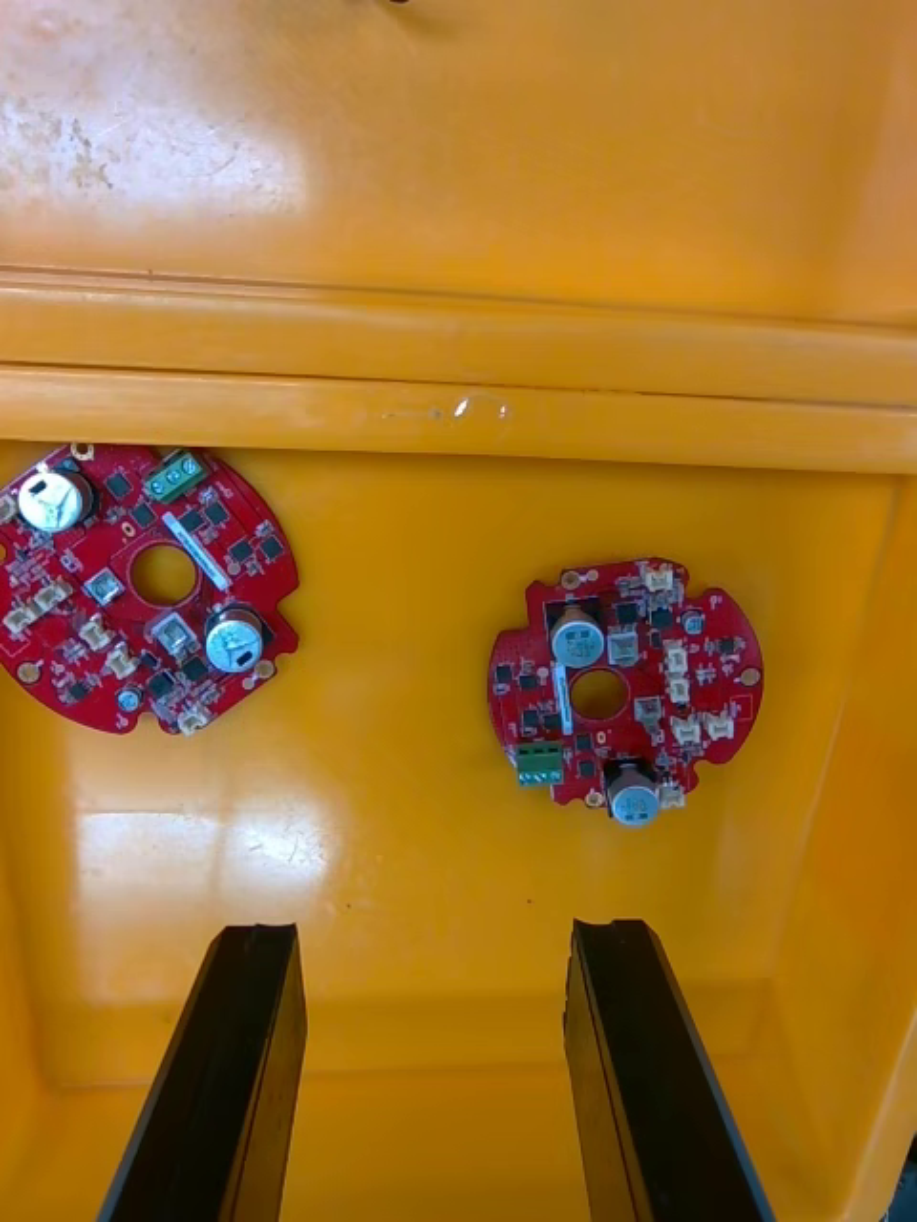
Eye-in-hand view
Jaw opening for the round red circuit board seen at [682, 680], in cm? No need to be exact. Roughly 9 centimetres
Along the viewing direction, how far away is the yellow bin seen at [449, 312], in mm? Roughly 156 millimetres
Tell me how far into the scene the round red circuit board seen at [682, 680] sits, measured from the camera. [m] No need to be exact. Roughly 0.24 metres
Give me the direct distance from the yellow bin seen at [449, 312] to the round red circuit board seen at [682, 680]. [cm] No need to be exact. Roughly 15 centimetres
